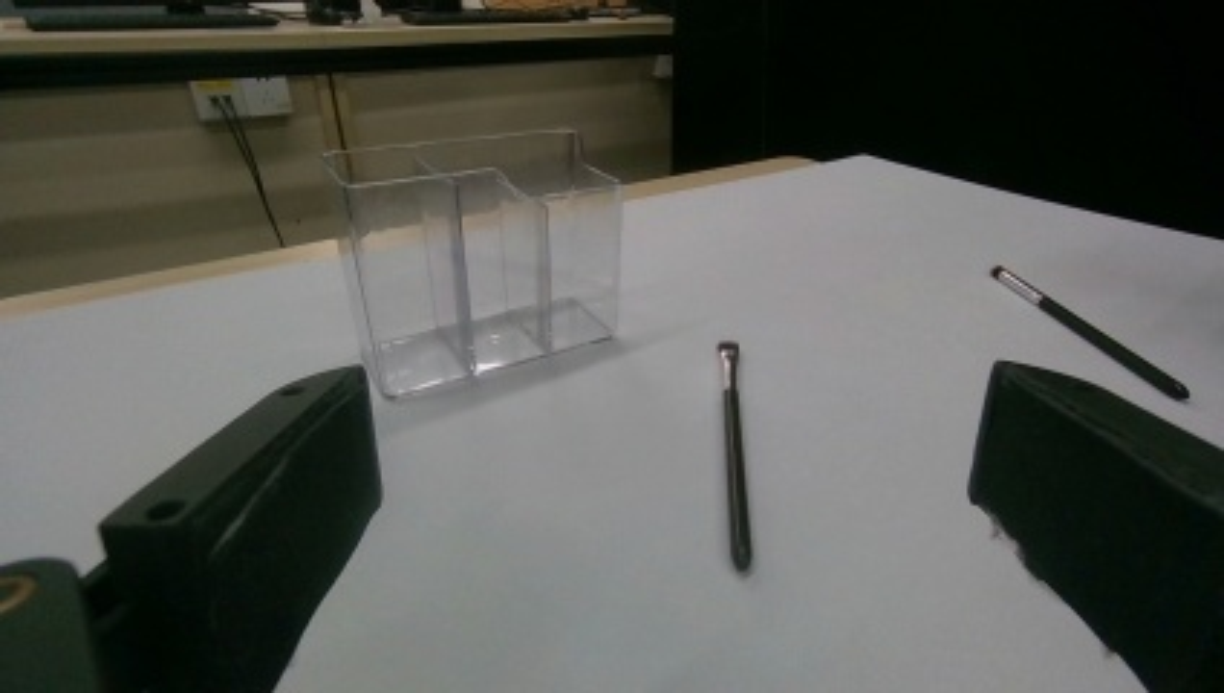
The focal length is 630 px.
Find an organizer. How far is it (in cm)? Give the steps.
Position in the image: (483, 215)
Opposite edges: (348, 277), (618, 227)
Size in the image = √((618 − 348)² + (277 − 227)²) = 275 px
Real size ≈ 12.7 cm
Distance from the camera = focal length × real size ÷ size in the image = 630 × 12.7 ÷ 275 = 29.1 cm
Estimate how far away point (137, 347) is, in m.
0.330
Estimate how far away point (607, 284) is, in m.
0.323
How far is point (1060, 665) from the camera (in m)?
0.184
